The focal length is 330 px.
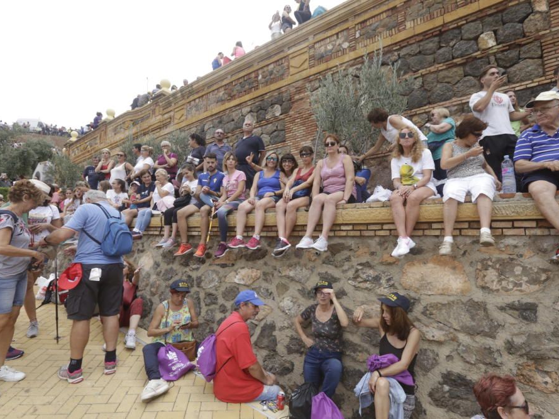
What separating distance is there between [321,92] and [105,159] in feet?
22.1

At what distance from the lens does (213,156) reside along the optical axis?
5.91 metres

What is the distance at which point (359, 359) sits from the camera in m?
3.46

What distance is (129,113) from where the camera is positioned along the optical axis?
16834 millimetres

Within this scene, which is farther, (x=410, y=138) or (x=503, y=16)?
(x=503, y=16)

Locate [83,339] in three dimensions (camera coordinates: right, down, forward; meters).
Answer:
(-2.17, 1.44, 3.62)

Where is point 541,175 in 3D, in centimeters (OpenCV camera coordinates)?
(222, -29, 276)

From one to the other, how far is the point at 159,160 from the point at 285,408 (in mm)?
6767

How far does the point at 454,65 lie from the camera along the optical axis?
6.97 meters

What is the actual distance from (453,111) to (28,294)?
8275 mm

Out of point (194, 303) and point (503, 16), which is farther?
point (503, 16)

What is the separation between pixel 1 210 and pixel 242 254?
2.80 metres

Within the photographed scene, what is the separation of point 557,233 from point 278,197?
317cm

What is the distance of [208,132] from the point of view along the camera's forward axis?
12372 mm

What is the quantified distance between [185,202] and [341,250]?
303 centimetres

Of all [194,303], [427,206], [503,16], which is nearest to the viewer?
[427,206]

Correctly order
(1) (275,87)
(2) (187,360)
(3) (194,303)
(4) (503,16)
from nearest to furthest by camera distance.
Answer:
(2) (187,360) < (3) (194,303) < (4) (503,16) < (1) (275,87)

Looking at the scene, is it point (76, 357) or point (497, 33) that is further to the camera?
point (497, 33)

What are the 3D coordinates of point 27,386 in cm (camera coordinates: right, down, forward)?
(-275, 193, 359)

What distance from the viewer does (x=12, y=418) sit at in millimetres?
3060

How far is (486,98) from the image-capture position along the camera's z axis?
4.09 m

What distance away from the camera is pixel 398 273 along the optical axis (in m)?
3.38

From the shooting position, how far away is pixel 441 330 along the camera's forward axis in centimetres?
302
